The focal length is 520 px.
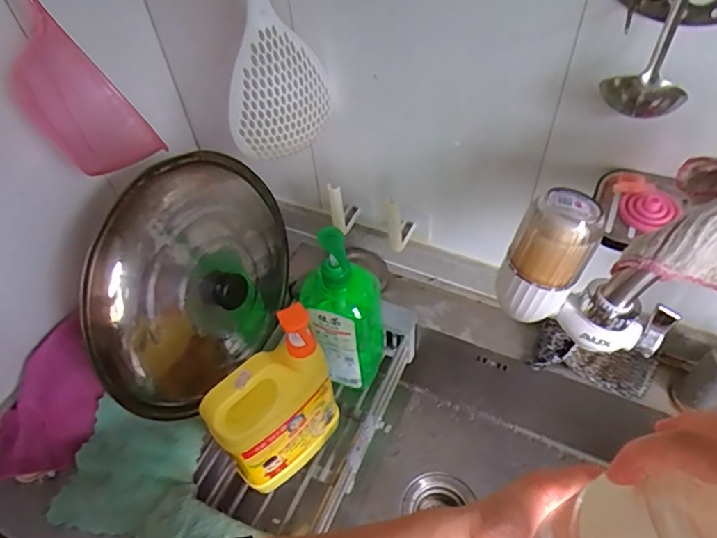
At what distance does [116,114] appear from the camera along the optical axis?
0.556 metres

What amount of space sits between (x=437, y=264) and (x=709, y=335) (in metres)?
0.343

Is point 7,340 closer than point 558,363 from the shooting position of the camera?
No

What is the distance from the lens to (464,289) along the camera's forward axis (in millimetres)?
759

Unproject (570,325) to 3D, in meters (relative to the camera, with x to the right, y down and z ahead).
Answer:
(0.171, 0.045, 0.424)

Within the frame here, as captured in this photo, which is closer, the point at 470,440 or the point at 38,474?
the point at 38,474

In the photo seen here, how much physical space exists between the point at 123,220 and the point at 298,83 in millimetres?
241

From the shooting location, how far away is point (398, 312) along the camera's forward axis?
74.1cm

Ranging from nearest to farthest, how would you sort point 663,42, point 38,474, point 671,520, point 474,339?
point 671,520 → point 663,42 → point 38,474 → point 474,339

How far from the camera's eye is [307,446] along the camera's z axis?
0.640m

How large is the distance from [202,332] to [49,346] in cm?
21.6

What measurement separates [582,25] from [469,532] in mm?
429

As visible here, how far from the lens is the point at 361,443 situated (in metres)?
0.651

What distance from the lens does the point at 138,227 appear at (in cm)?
55.9

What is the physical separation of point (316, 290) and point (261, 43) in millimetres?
278

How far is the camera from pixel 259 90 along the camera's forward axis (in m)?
0.562

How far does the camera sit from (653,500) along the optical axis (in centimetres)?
25.9

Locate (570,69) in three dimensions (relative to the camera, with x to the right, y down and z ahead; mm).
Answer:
(200, -188, 498)

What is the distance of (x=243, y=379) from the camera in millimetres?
519

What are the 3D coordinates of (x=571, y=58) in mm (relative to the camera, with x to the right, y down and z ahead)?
(198, -195, 491)

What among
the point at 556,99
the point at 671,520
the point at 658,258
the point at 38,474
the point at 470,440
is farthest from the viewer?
the point at 470,440

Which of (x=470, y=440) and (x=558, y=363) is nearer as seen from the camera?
(x=558, y=363)

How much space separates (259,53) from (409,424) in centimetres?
56.3
